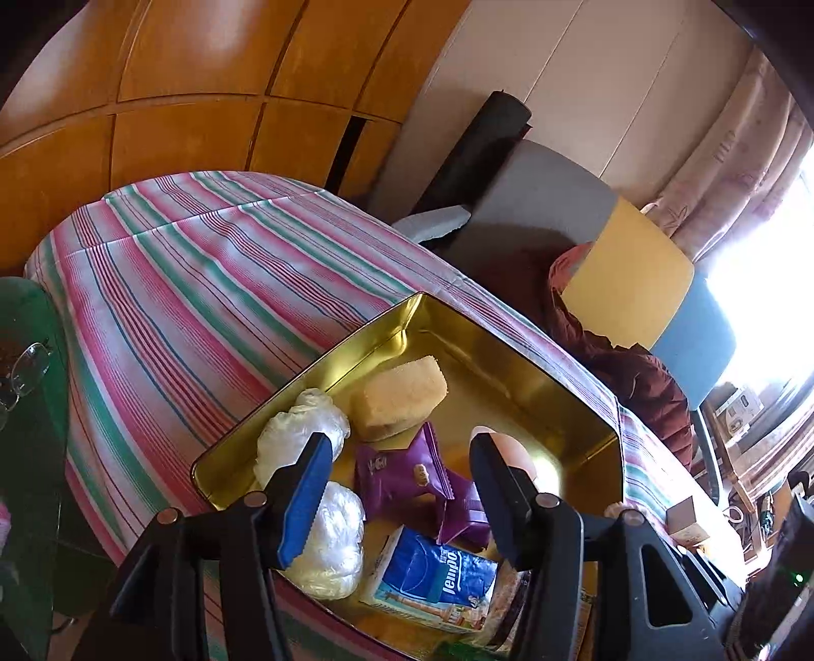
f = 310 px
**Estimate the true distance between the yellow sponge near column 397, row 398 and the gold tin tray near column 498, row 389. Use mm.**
About 167 mm.

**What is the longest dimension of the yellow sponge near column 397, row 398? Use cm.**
I'd put the yellow sponge near column 397, row 398 at 7.0 cm.

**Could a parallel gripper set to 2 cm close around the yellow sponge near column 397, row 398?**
No

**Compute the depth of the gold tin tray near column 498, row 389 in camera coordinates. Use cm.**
Roughly 32.9 cm from the viewpoint.

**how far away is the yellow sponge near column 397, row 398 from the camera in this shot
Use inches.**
Roughly 8.0 in.

